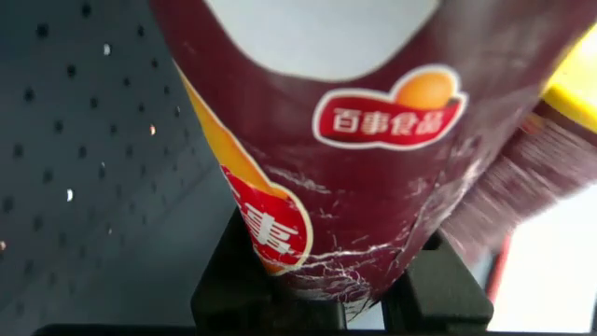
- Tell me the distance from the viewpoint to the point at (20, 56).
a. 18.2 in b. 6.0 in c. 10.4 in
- b
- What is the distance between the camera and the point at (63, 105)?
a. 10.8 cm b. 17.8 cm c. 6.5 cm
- b
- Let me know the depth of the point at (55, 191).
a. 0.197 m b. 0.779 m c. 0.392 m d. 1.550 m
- a
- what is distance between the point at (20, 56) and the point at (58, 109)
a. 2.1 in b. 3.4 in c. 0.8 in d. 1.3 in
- d
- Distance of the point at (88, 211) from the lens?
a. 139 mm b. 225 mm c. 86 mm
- b
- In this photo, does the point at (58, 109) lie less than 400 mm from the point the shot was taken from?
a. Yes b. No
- a
